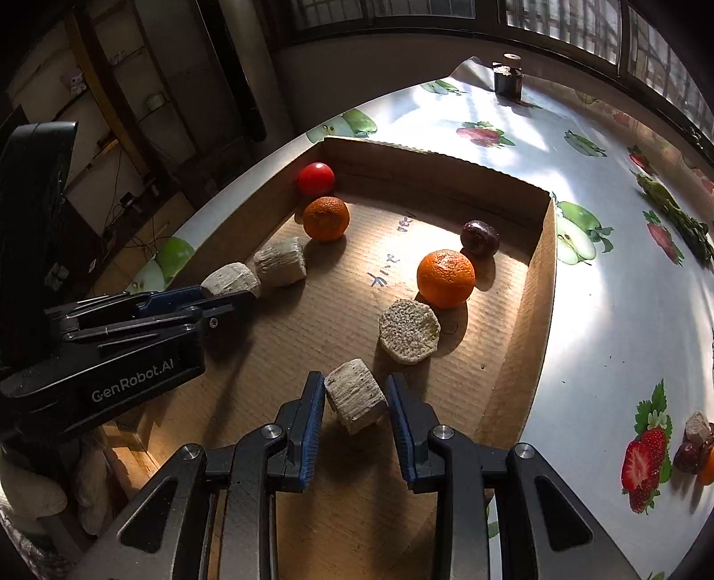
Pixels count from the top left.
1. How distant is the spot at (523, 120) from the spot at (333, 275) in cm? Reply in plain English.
roughly 39.9 cm
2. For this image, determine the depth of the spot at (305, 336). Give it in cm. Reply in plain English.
15.9 cm from the camera.
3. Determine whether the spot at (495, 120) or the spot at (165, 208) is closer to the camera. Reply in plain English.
Pretty sure it's the spot at (495, 120).
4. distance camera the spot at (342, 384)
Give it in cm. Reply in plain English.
Approximately 10.9 cm.
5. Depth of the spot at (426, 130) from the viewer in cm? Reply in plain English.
Approximately 27.8 cm.
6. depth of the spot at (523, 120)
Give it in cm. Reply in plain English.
Depth: 28.5 cm.
